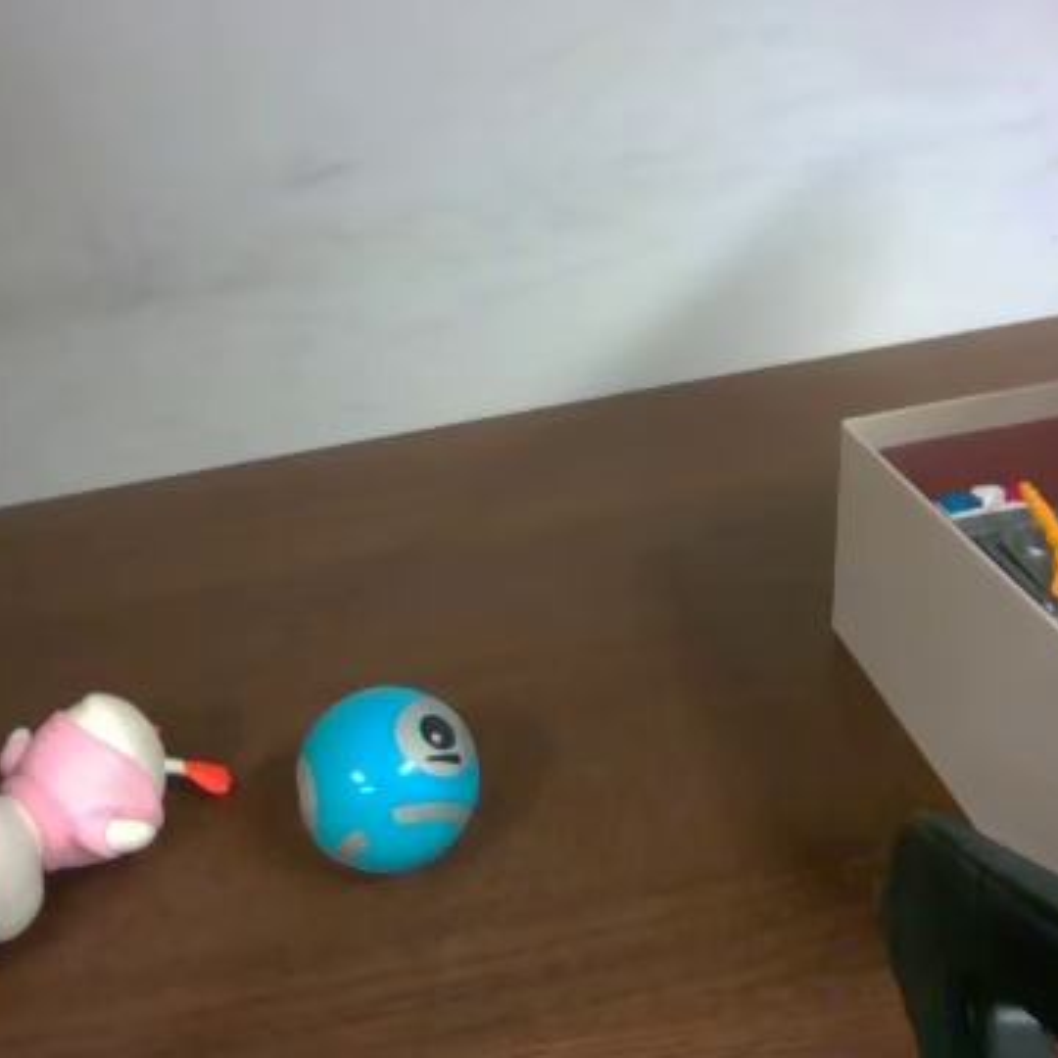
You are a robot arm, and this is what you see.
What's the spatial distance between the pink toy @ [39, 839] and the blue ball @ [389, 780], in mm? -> 125
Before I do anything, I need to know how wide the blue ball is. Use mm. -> 57
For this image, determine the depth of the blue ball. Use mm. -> 286
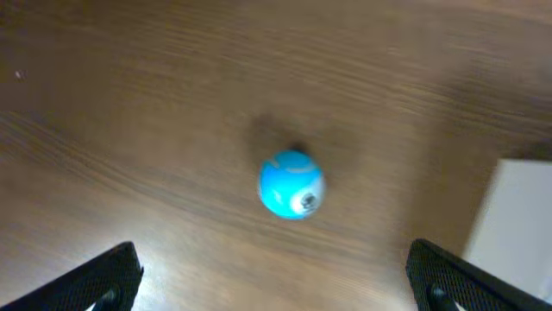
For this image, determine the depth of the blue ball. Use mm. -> 235
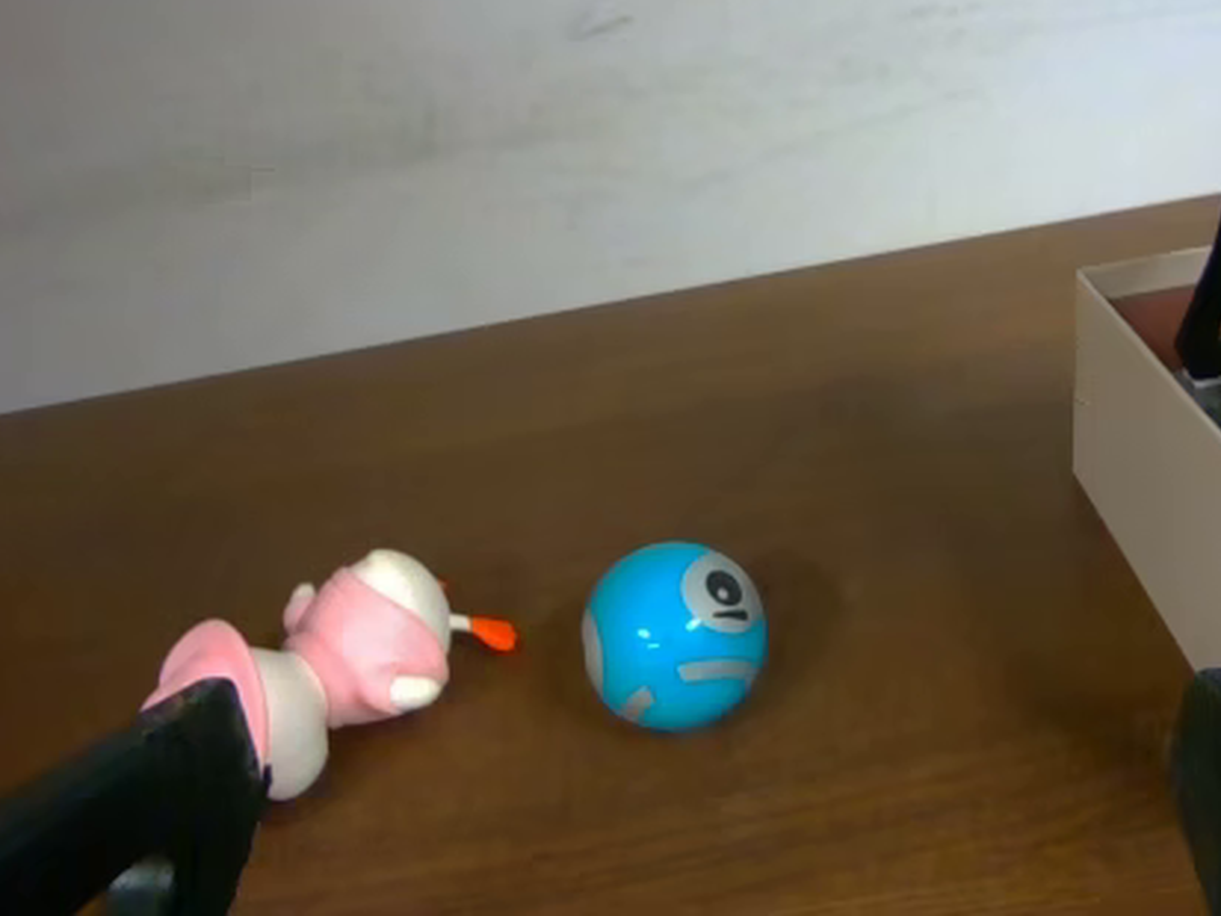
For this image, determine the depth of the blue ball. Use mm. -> 286
